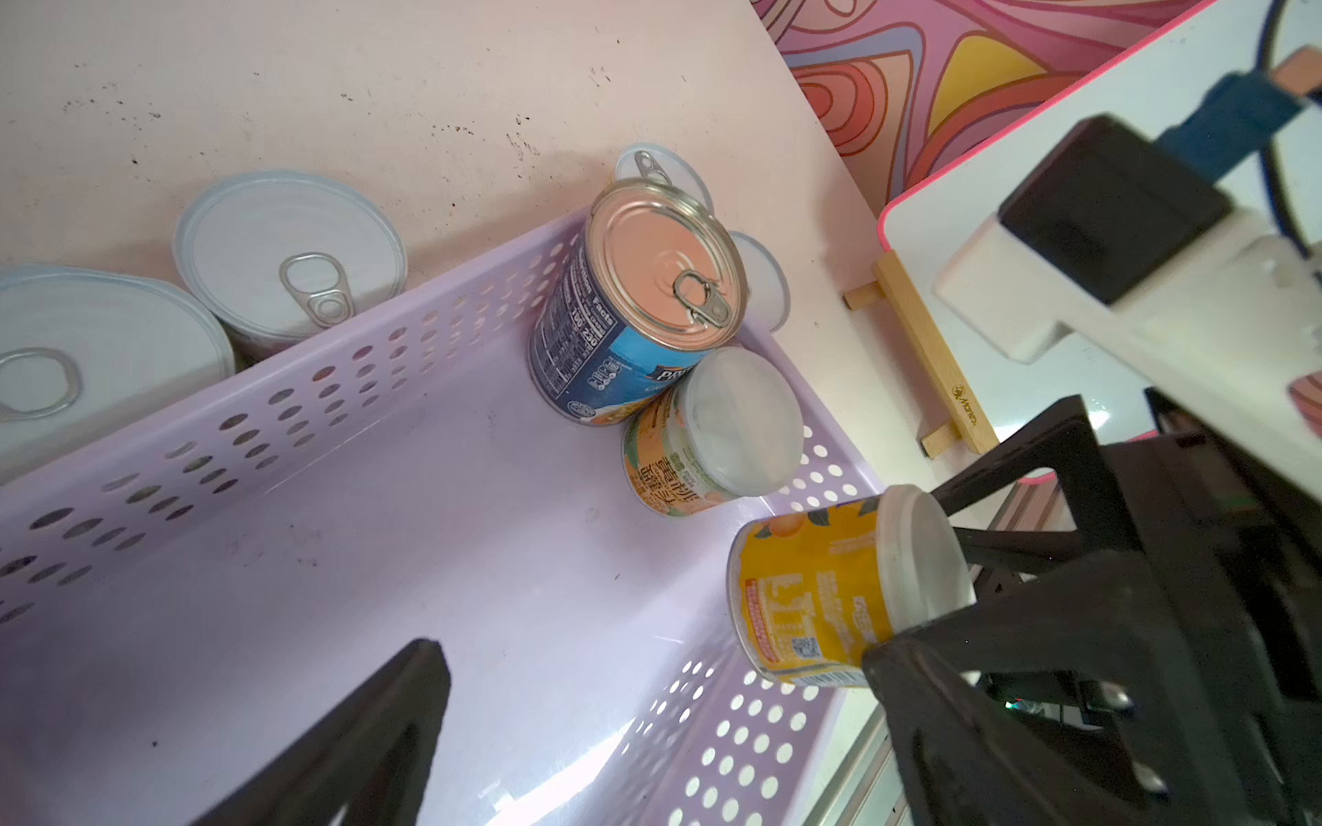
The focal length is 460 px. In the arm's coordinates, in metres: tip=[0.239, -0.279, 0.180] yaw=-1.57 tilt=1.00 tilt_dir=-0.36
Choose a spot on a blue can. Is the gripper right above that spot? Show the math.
Blue can: pixel (637, 308)
Where the gripper would land: (501, 650)
Error right in the picture ≈ 0.018 m
Error up in the picture ≈ 0.126 m
Picture right, in the arm's axes = (cos(yaw), sin(yaw)) = (cos(-1.57), sin(-1.57)) = (0.001, -1.000)
Picture up, in the arm's axes = (-sin(yaw), cos(yaw)) = (1.000, 0.001)
Move = error right × picture right + error up × picture up = 0.018 × (0.001, -1.000) + 0.126 × (1.000, 0.001) = (0.126, -0.018) m
Target = tip + move = (0.239, -0.279) + (0.126, -0.018) = (0.365, -0.297) m
Distance to move = √(0.126² + (-0.018)²) = 0.127 m
Lined up (within 0.02 m)? 0.127 ≥ 0.02, so no
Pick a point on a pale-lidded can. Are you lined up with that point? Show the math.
Pale-lidded can: pixel (716, 436)
Where the gripper would land: (501, 650)
Error right in the picture ≈ 0.074 m
Error up in the picture ≈ 0.090 m
Picture right, in the arm's axes = (cos(yaw), sin(yaw)) = (cos(-1.57), sin(-1.57)) = (0.001, -1.000)
Picture up, in the arm's axes = (-sin(yaw), cos(yaw)) = (1.000, 0.001)
Move = error right × picture right + error up × picture up = 0.074 × (0.001, -1.000) + 0.090 × (1.000, 0.001) = (0.090, -0.074) m
Target = tip + move = (0.239, -0.279) + (0.090, -0.074) = (0.329, -0.353) m
Distance to move = √(0.090² + (-0.074)²) = 0.117 m
Lined up (within 0.02 m)? 0.117 ≥ 0.02, so no
